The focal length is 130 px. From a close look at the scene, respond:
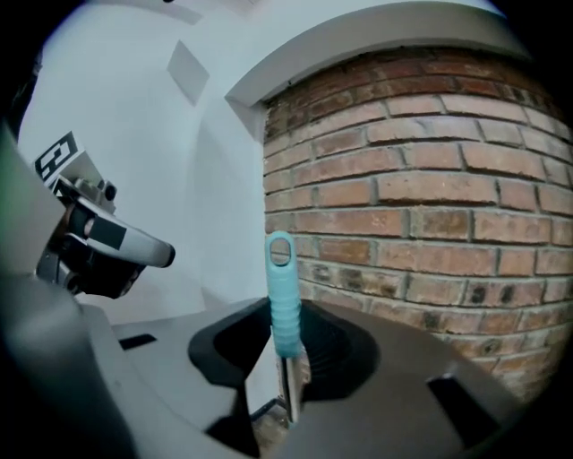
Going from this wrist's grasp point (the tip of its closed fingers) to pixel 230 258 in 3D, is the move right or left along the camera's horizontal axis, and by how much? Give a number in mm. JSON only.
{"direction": "left", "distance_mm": 143}

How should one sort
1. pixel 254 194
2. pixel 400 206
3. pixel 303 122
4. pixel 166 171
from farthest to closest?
pixel 254 194 → pixel 303 122 → pixel 166 171 → pixel 400 206

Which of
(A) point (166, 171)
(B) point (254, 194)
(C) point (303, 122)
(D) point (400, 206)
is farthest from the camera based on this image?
(B) point (254, 194)

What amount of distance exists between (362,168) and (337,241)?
0.152m

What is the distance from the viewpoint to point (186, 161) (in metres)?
0.257

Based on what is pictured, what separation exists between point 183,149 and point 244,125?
8.18 inches

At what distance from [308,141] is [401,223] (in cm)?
27.4

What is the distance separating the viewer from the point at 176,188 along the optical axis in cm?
25.2

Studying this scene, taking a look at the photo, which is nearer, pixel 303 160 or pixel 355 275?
pixel 355 275

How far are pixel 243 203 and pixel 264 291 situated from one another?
28.3 cm

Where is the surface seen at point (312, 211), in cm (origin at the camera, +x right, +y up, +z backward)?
(5.7, 4.4, -30.0)

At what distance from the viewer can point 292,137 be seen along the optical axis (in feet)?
1.062

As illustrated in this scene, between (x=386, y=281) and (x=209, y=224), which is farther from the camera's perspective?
(x=209, y=224)

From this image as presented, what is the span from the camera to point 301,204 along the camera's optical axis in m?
0.318

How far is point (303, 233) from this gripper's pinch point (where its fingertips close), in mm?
224

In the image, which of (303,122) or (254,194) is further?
(254,194)

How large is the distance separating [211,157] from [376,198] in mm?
383

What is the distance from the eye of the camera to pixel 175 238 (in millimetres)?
256

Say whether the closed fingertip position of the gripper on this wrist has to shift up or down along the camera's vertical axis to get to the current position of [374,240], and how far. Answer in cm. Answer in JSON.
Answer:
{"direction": "up", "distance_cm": 3.5}

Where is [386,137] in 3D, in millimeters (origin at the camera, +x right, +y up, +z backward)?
(185, 175, -191)

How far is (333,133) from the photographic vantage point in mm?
255

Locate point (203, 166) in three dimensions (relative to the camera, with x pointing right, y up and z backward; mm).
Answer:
(-204, 156, -279)

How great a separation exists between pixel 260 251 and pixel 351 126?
39.6 centimetres

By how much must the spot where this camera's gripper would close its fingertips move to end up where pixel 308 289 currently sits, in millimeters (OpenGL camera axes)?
(58, -91, -208)

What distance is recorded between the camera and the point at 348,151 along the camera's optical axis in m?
0.240

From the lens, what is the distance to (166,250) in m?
0.097

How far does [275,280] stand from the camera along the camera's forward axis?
98mm
